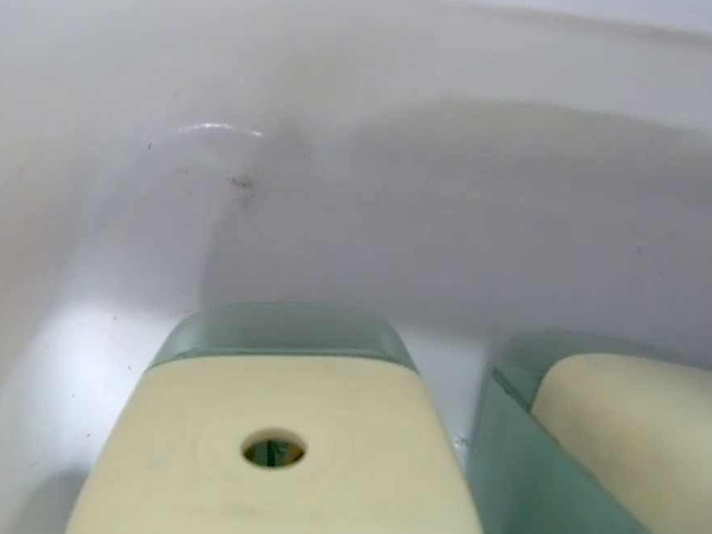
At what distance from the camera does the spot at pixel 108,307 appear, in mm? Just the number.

136

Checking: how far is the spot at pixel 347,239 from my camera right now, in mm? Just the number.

142

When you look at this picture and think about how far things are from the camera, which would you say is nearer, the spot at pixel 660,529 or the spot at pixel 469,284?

spot at pixel 660,529

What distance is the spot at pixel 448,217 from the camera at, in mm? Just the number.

144

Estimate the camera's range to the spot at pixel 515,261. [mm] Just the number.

147

